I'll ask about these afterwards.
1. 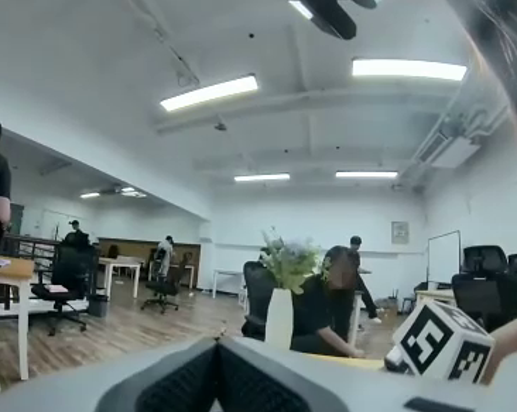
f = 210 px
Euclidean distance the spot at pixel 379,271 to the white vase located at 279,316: 17.2 ft
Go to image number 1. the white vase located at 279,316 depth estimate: 1.7 ft
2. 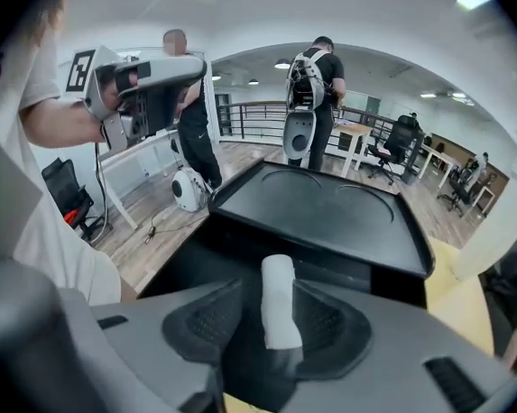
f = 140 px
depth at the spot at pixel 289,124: 3.9 ft
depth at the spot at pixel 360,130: 3.9 ft
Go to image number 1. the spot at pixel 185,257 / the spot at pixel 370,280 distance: 14.0 ft
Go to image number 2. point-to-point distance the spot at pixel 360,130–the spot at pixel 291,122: 2.7 ft
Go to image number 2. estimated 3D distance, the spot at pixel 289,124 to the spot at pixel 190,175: 3.7 ft
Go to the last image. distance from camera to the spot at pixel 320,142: 4.0 ft
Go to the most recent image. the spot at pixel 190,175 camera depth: 4.6 ft
